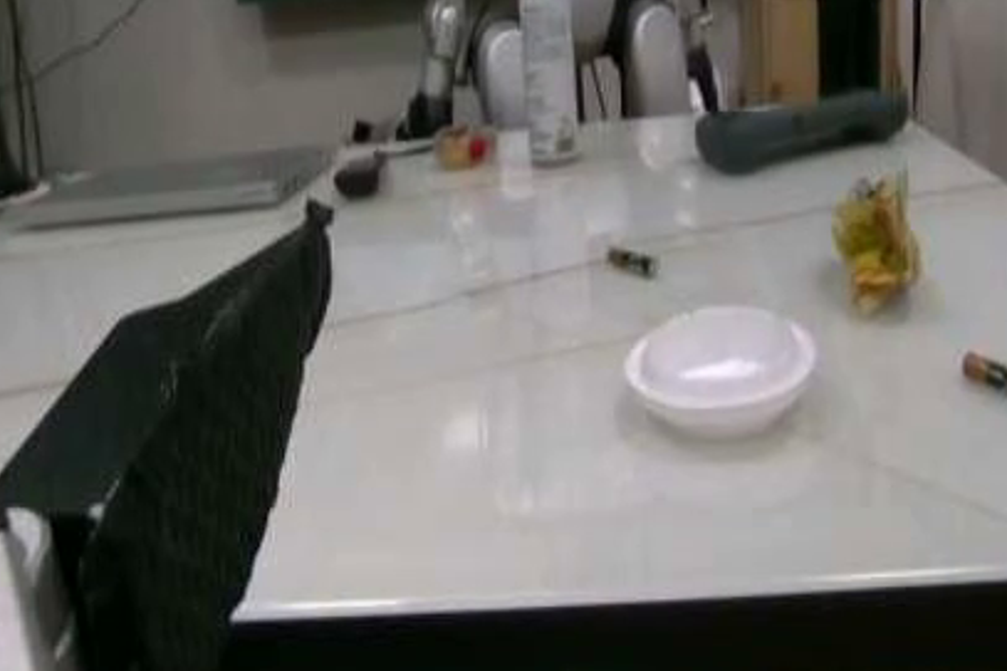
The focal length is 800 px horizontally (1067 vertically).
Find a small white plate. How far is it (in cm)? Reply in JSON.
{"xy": [718, 370], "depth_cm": 41.2}
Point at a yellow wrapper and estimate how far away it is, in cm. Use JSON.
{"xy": [874, 243], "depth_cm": 49.5}
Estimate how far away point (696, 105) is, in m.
1.251
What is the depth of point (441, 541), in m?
0.339
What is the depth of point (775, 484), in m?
0.347
